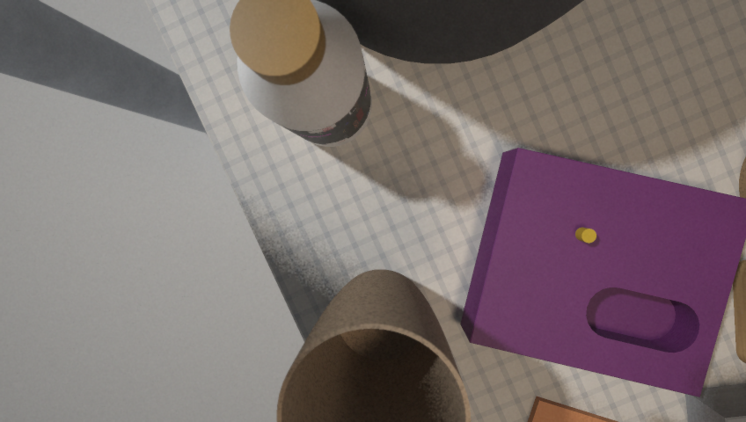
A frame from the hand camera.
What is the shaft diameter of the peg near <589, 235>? roughly 7 mm
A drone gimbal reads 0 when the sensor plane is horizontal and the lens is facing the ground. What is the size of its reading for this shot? roughly 4°
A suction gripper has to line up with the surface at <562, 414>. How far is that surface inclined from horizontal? roughly 0°
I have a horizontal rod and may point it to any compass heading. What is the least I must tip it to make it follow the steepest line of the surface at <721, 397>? roughly 90°
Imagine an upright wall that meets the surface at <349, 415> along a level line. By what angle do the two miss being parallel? roughly 2°
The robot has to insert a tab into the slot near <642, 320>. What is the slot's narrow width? roughly 29 mm
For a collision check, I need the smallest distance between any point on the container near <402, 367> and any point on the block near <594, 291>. roughly 19 mm
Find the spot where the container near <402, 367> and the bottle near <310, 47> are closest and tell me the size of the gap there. roughly 76 mm
